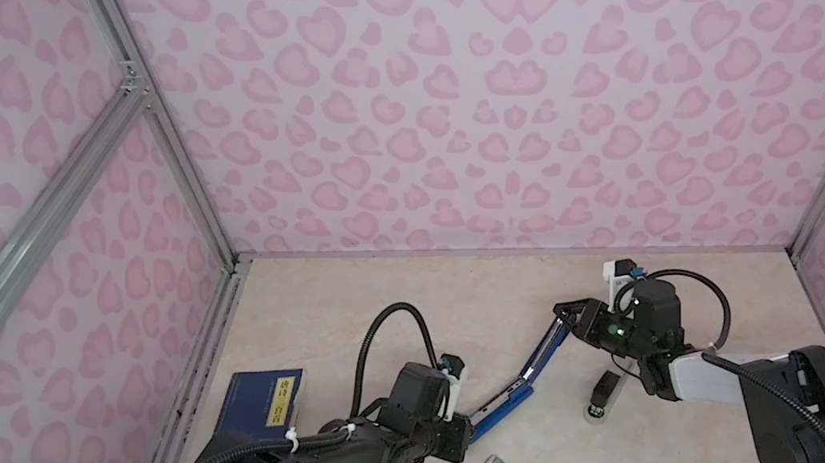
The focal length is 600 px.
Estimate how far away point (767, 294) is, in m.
1.19
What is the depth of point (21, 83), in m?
0.73
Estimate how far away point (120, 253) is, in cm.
92.5
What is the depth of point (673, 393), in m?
0.79
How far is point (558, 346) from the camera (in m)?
1.00
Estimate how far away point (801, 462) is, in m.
0.55
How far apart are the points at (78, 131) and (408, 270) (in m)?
0.58
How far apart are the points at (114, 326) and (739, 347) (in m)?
1.04
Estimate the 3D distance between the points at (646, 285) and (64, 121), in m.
0.82
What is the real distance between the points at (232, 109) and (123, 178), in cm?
20.6
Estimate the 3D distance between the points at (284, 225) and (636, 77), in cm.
72.0
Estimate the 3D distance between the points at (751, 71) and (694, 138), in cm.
14.2
